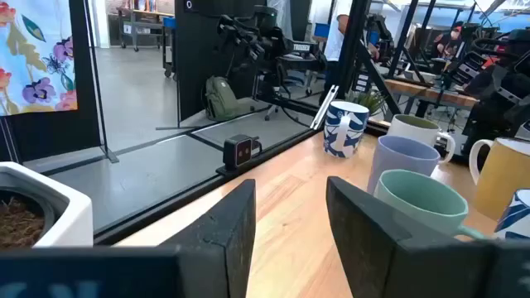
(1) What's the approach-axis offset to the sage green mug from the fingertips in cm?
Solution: 19.4 cm
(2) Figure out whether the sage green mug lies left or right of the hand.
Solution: right
